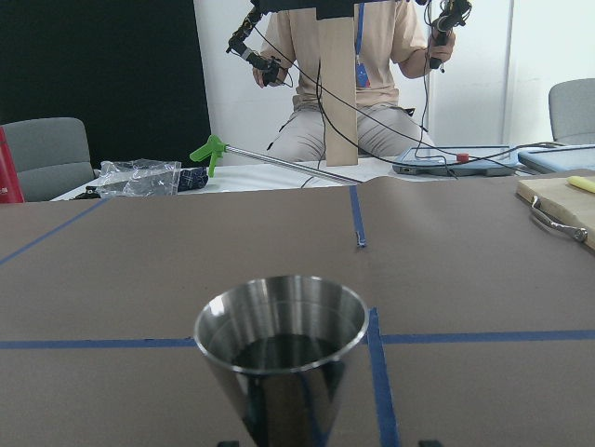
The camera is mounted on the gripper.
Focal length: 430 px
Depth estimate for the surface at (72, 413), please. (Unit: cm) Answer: 25.7
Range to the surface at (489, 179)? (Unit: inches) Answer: 25.3
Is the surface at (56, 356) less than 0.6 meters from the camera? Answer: yes
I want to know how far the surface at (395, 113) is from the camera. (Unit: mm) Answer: 1532
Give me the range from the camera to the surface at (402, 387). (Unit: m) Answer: 0.254
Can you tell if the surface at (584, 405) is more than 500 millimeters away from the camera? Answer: no
